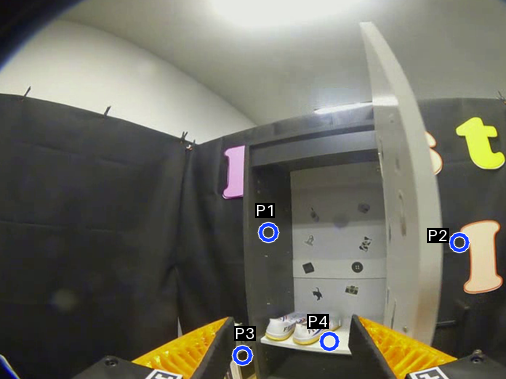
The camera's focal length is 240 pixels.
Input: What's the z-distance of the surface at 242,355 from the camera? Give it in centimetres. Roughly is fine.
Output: 59 centimeters
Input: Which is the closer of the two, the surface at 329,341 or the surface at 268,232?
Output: The surface at 329,341
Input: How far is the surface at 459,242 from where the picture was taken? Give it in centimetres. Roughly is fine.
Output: 52 centimeters
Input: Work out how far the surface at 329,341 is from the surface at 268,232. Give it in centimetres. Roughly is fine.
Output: 39 centimeters
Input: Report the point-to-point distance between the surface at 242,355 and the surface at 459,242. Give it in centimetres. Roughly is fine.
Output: 82 centimeters
